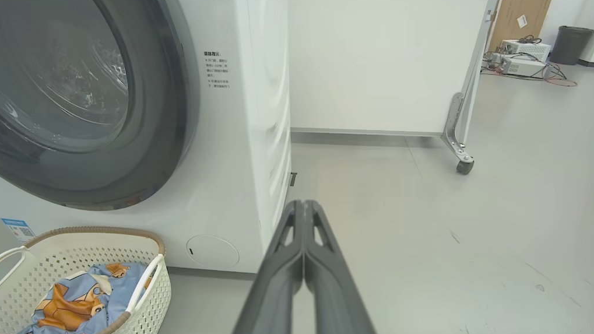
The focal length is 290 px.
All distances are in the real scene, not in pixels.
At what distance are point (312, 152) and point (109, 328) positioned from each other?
85.6 cm

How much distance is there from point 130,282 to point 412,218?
2.258ft

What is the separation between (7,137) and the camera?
0.44 m

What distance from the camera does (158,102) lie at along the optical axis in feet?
1.19

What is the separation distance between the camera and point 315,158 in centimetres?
106.3

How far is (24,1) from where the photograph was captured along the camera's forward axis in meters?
0.39

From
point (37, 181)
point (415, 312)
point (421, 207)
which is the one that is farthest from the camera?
point (421, 207)

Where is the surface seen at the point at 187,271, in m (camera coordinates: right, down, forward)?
(-0.247, 0.233, 0.612)

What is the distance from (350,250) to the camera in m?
0.67

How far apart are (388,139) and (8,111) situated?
3.687 feet

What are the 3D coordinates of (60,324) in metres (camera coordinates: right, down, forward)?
(-0.399, 0.263, 0.431)

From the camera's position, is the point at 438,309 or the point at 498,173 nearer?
the point at 438,309

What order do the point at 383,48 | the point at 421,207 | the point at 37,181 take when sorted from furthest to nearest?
the point at 383,48, the point at 421,207, the point at 37,181

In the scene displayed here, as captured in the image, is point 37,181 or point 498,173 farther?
point 498,173

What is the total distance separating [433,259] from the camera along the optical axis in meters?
0.64

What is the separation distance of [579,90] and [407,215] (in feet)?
6.09

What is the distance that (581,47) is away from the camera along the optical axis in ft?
7.42

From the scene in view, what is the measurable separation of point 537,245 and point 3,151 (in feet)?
3.66

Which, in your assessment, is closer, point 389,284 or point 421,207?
point 389,284

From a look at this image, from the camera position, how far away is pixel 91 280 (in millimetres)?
485

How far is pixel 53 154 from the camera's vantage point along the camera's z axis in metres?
0.44

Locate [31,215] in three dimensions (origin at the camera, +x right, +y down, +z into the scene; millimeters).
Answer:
(-532, 96, 539)

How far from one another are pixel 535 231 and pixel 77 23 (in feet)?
3.42
